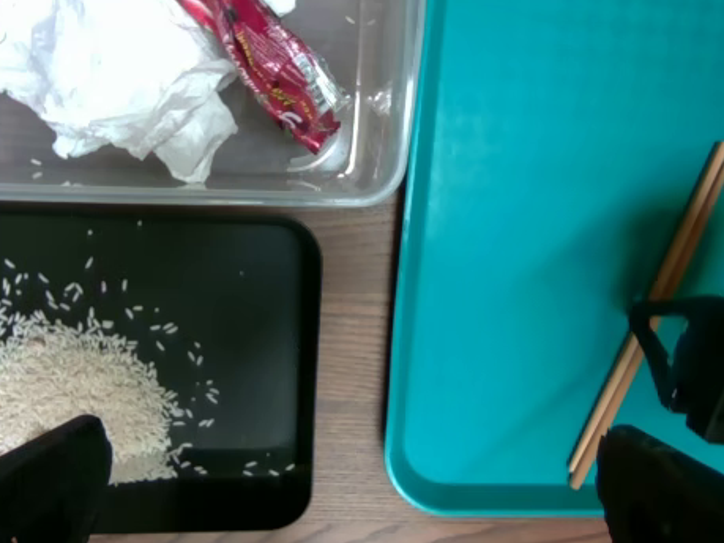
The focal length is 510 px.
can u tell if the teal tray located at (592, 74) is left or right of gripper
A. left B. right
B
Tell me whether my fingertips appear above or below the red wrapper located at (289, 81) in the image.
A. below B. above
A
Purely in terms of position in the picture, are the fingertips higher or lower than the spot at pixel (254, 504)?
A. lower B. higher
B
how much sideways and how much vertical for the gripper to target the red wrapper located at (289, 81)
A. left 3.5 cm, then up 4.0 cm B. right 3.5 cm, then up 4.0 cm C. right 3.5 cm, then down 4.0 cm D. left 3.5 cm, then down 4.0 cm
A
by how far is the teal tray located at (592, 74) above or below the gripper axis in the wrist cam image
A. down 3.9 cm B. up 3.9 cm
B
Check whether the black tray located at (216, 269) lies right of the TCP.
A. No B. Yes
A
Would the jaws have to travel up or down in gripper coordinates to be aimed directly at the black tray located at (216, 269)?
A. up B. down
B
